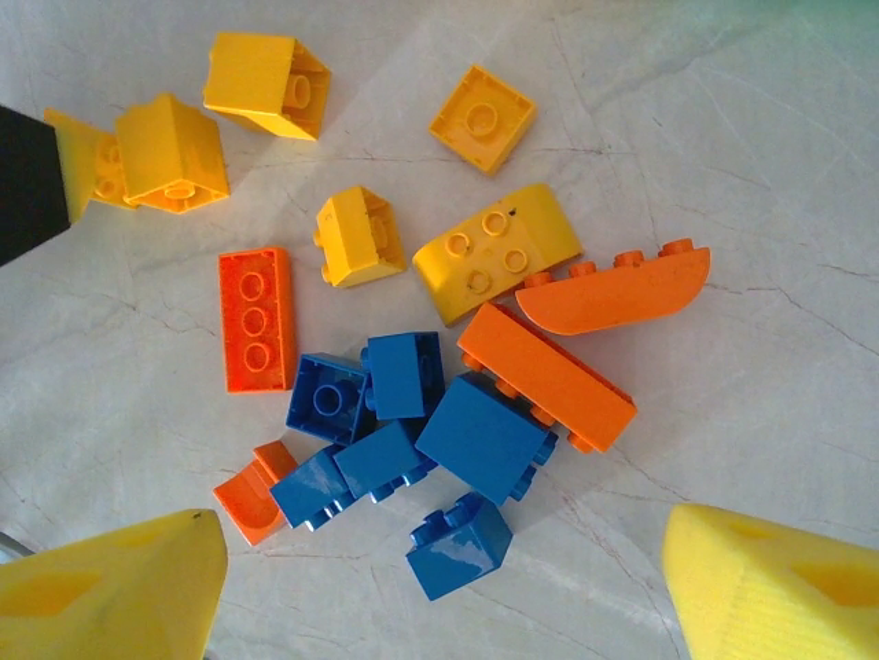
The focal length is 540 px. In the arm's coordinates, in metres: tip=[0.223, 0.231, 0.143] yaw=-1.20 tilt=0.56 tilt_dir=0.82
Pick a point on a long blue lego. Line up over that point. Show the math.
Long blue lego: at (481, 433)
Spot straight below the gripper: (517, 442)
Offset right in the picture ≈ -0.013 m
Offset up in the picture ≈ 0.003 m
Picture right, in the arm's axes = (cos(yaw), sin(yaw)) = (cos(-1.20), sin(-1.20)) = (0.362, -0.932)
Picture up, in the arm's axes = (-sin(yaw), cos(yaw)) = (0.932, 0.362)
Move = offset right × picture right + offset up × picture up = -0.013 × (0.362, -0.932) + 0.003 × (0.932, 0.362) = (-0.002, 0.013) m
New position = tip + move = (0.223, 0.231) + (-0.002, 0.013) = (0.221, 0.244) m
Length of the move = √((-0.002)² + 0.013²) = 0.013 m
Lined up before the move (within 0.02 m)? 0.013 < 0.02, so yes
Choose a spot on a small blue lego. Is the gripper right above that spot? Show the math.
Small blue lego: at (462, 543)
Spot straight below the gripper: (517, 442)
Offset right in the picture ≈ -0.021 m
Offset up in the picture ≈ -0.038 m
Picture right, in the arm's axes = (cos(yaw), sin(yaw)) = (cos(-1.20), sin(-1.20)) = (0.362, -0.932)
Picture up, in the arm's axes = (-sin(yaw), cos(yaw)) = (0.932, 0.362)
Move = offset right × picture right + offset up × picture up = -0.021 × (0.362, -0.932) + (-0.038) × (0.932, 0.362) = (-0.043, 0.006) m
New position = tip + move = (0.223, 0.231) + (-0.043, 0.006) = (0.180, 0.237) m
Length of the move = √((-0.043)² + 0.006²) = 0.043 m
Lined up (within 0.02 m)? 0.043 ≥ 0.02, so no
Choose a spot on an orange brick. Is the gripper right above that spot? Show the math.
Orange brick: at (254, 278)
Spot straight below the gripper: (517, 442)
Offset right in the picture ≈ -0.120 m
Offset up in the picture ≈ 0.067 m
Picture right, in the arm's axes = (cos(yaw), sin(yaw)) = (cos(-1.20), sin(-1.20)) = (0.362, -0.932)
Picture up, in the arm's axes = (-sin(yaw), cos(yaw)) = (0.932, 0.362)
Move = offset right × picture right + offset up × picture up = -0.120 × (0.362, -0.932) + 0.067 × (0.932, 0.362) = (0.019, 0.136) m
New position = tip + move = (0.223, 0.231) + (0.019, 0.136) = (0.242, 0.367) m
Length of the move = √(0.019² + 0.136²) = 0.137 m
Lined up (within 0.02 m)? 0.137 ≥ 0.02, so no
